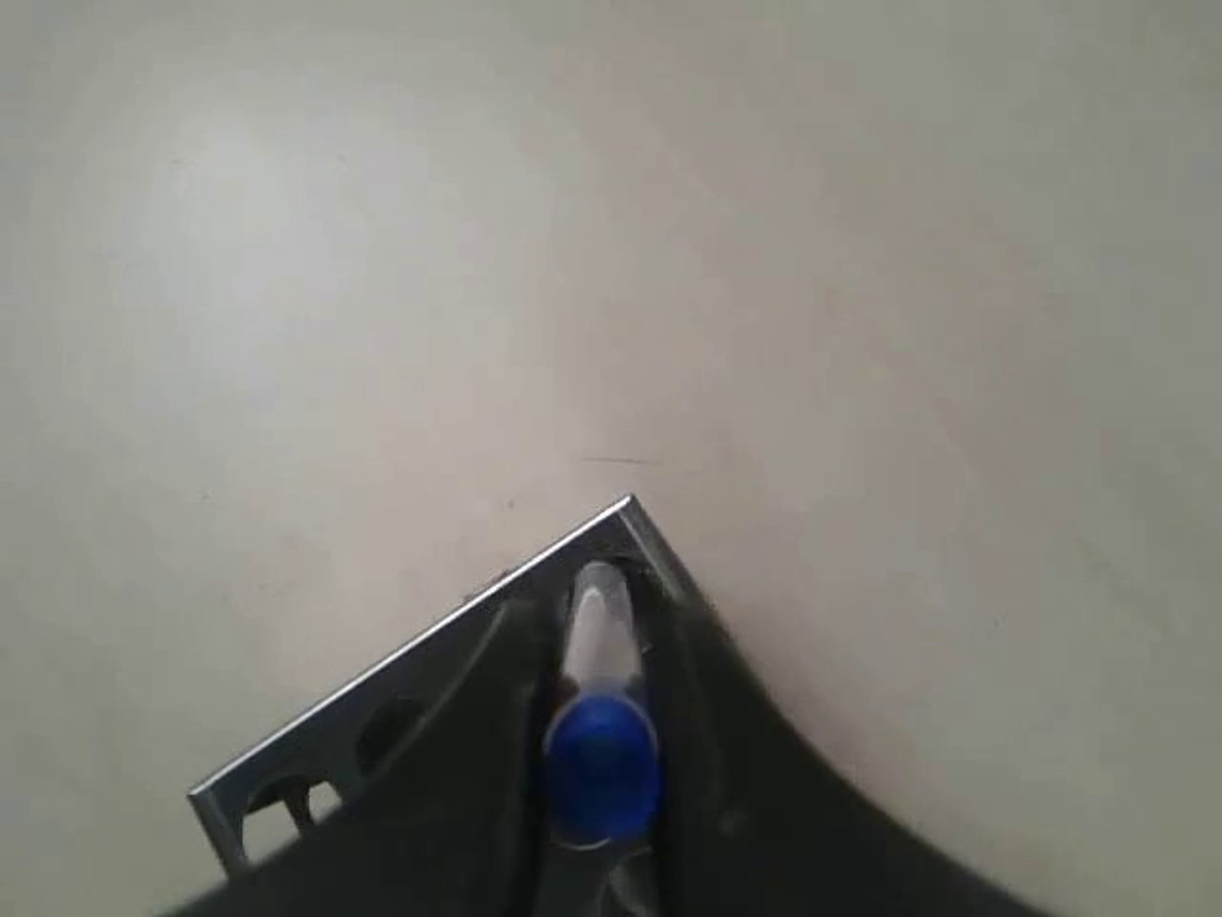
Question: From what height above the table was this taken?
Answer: 28.7 cm

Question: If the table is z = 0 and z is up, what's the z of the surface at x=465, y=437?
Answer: 0.0 cm

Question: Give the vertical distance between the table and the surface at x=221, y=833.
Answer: 8.6 cm

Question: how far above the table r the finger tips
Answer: 16.3 cm

